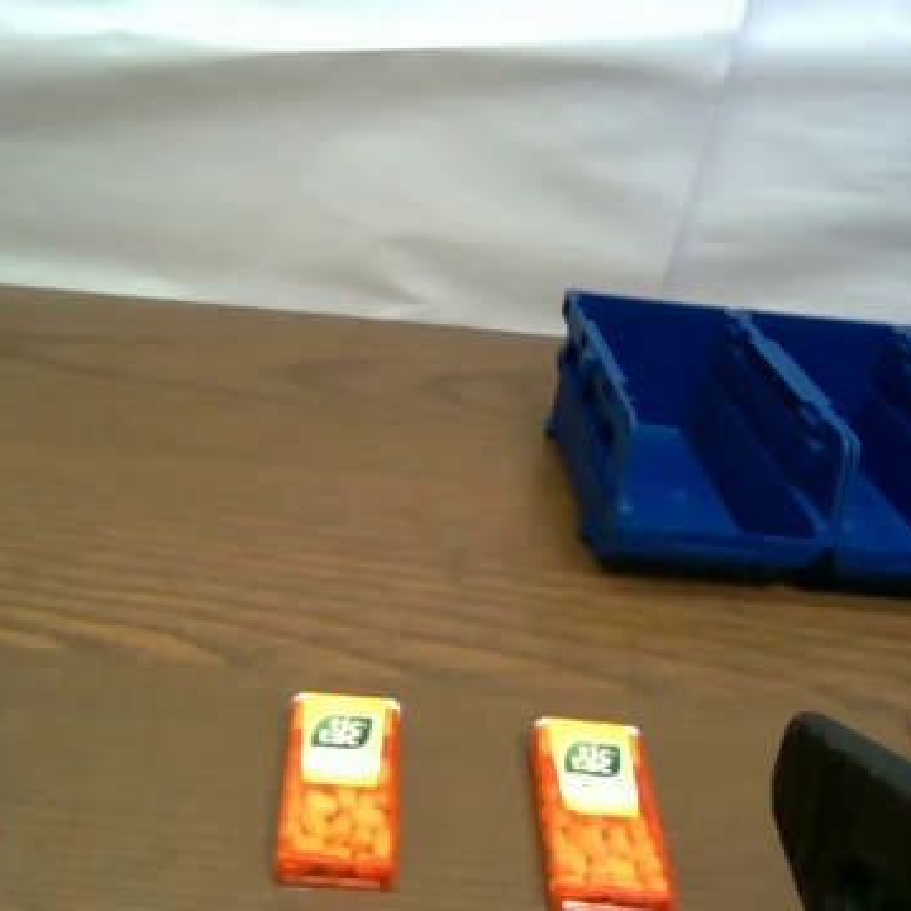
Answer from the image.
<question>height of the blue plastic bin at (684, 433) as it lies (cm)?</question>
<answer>About 8.4 cm.</answer>
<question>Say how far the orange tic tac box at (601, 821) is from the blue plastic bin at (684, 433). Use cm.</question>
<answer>About 29.2 cm.</answer>
